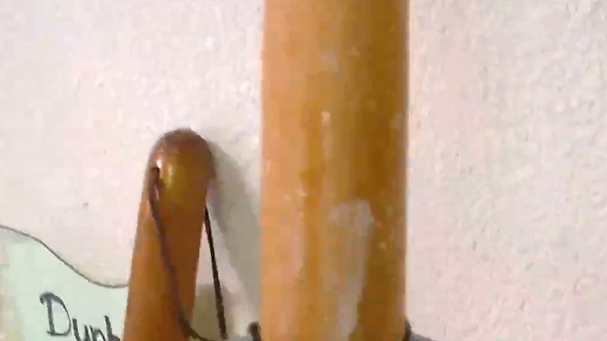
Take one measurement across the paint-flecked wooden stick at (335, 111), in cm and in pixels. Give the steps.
Actual size ≈ 2.2 cm
Edge pixels: (262, 110), (406, 112)
Apparent size = sqrt((406 - 262)^2 + (112 - 110)^2) = 144 px
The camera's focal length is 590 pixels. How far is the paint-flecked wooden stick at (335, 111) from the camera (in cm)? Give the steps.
Distance = focal length * actual size / apparent size = 590 * 2.2 / 144 = 9.0 cm
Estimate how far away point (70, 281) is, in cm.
39.3
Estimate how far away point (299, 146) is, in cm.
8.6
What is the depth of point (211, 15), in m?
0.288
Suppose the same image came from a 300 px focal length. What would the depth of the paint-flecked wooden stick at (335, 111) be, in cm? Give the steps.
Distance = focal length * actual size / apparent size = 300 * 2.2 / 144 = 4.6 cm
